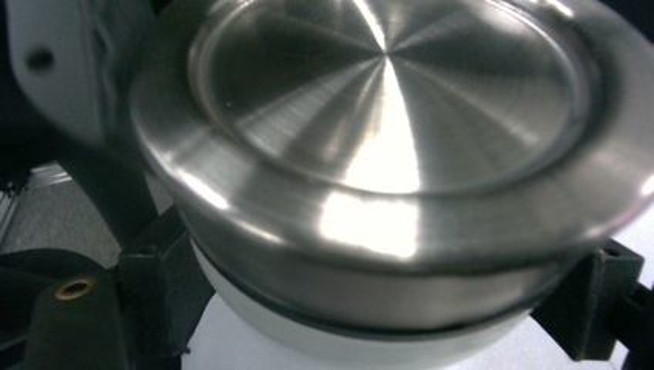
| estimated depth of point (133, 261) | 6.5 cm. |
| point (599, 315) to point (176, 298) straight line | 8.8 cm. |
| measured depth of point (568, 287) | 7.3 cm. |
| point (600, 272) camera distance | 6.5 cm. |
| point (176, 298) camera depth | 7.0 cm. |
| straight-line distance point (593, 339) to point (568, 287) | 1.2 cm. |
